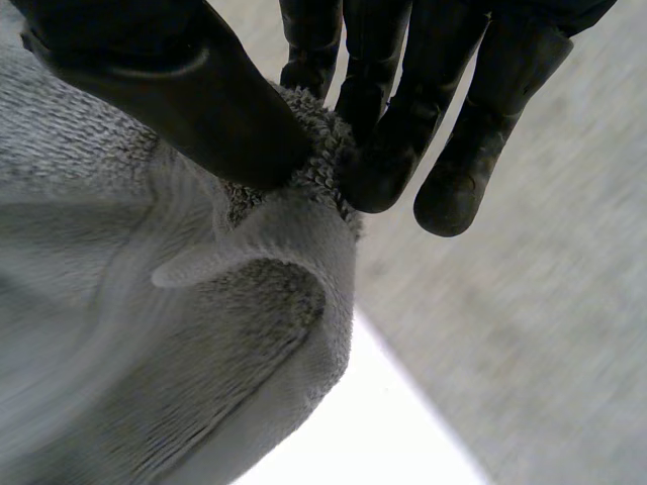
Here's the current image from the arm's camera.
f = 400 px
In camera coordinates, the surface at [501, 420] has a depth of 56cm.
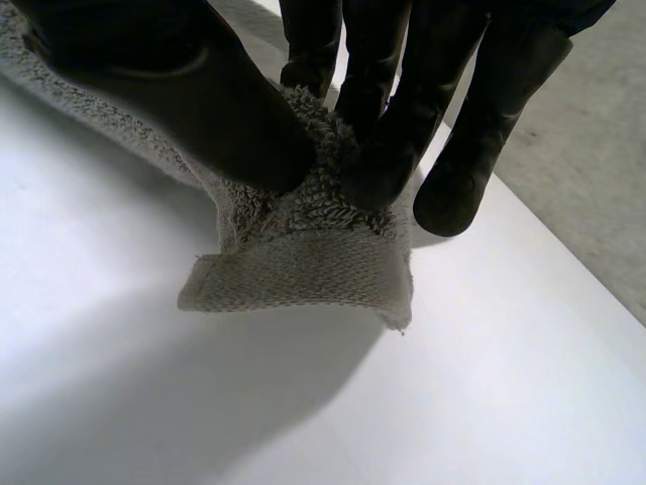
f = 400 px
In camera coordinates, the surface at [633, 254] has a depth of 55cm.
